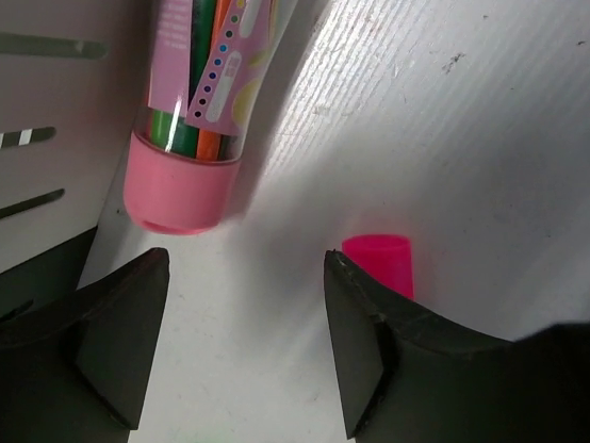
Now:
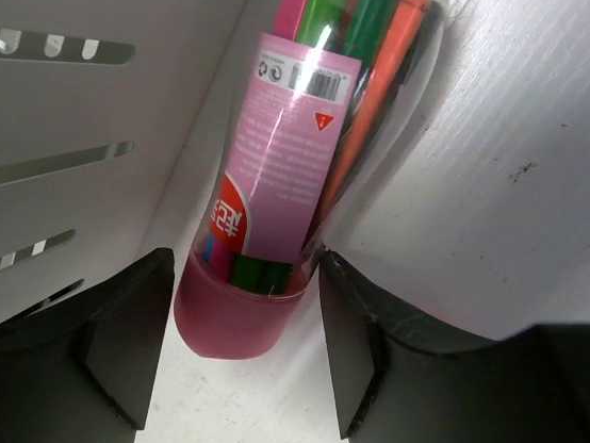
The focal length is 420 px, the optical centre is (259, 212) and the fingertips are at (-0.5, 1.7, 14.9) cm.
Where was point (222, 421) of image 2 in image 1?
[200, 336]
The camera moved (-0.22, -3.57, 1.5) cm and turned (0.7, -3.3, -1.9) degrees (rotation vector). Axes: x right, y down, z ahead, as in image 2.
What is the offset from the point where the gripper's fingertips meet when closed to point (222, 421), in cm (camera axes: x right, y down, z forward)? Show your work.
Same point in image 1: (200, 336)
Lens distortion: small
With the camera's turn undone = (200, 336) rotated by (-0.7, 3.3, 1.9) degrees = (220, 339)
Shift in y = 339 - 421 = -82 px
Pixels from centre = 339 - 212 = 127 px
Depth = (focal length × move down - pixels from centre × move ahead) / shift = (420 × (-3.57) - 127 × 1.5) / (-82) = (-1499.4 - 190.5) / (-82) = -1689.9 / (-82) = 20.6 cm
Right of the camera = (x - centre x) × depth / focal length = (222 - 259) × 20.6 / 420 = -1.8 cm
Down from the camera = (y - centre y) × depth / focal length = (421 - 212) × 20.6 / 420 = 10.3 cm
Offset = (right, down, depth) - fingertips = (-1.8, 10.3, 20.6) - (-0.5, 1.7, 14.9) = (-1.3, 8.6, 5.7) cm
Between the fingers? no
